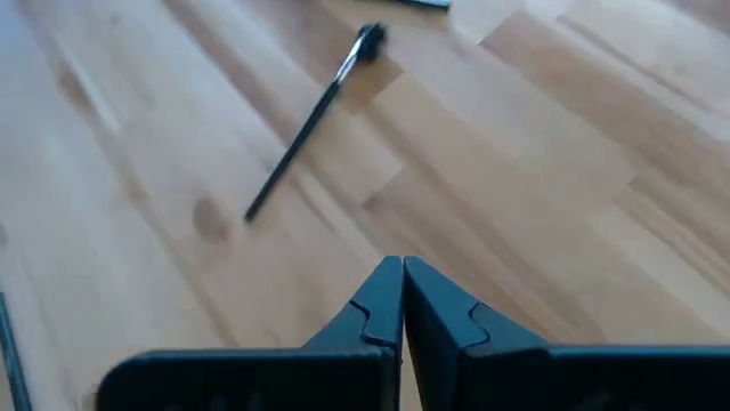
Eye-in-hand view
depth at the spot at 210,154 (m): 0.24
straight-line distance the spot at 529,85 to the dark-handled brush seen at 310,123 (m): 0.13
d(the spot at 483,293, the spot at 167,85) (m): 0.26
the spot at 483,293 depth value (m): 0.18
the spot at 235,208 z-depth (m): 0.22
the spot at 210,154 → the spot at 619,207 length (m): 0.24
